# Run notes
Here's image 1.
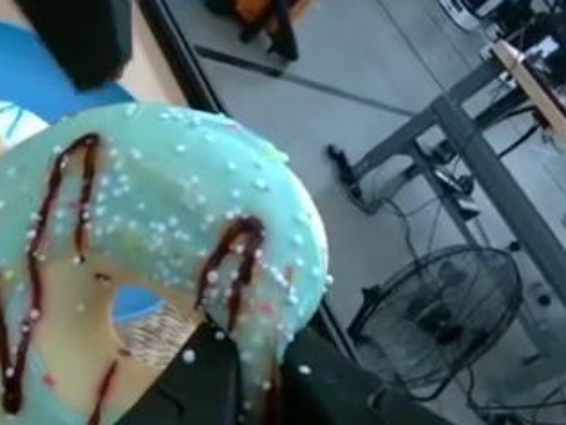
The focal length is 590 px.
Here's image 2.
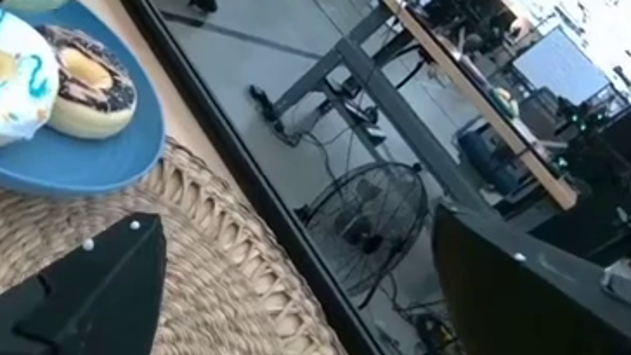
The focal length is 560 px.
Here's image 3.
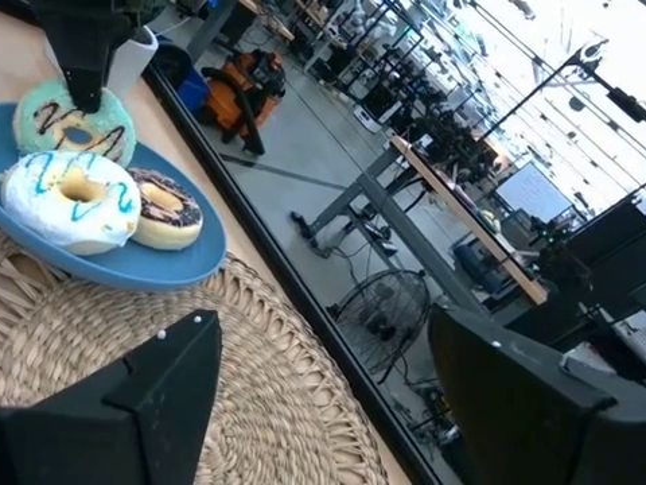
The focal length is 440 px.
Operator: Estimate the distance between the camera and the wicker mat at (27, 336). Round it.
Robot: 0.2 m from the camera.
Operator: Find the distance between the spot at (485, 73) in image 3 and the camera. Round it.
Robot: Around 4.0 m.
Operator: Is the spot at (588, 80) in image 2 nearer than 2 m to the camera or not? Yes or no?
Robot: no
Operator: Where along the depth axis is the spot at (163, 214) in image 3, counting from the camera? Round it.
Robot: It's 0.3 m away.
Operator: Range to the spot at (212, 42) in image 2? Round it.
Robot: Roughly 2.9 m from the viewpoint.
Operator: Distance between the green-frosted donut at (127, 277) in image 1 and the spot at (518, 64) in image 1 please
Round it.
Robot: ~2.5 m
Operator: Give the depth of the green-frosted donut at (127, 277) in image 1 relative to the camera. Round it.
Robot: Approximately 0.1 m.
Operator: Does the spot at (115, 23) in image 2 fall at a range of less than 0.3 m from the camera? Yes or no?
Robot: no
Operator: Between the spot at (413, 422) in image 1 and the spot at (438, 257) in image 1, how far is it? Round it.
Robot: My estimate is 1.8 m.
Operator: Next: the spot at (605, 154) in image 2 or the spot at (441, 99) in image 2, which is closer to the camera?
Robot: The spot at (605, 154) in image 2 is closest.
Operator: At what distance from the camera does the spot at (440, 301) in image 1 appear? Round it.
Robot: I'd say 1.8 m.
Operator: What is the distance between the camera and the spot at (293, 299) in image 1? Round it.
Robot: Roughly 0.1 m.
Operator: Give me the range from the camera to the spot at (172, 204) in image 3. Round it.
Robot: About 0.3 m from the camera.
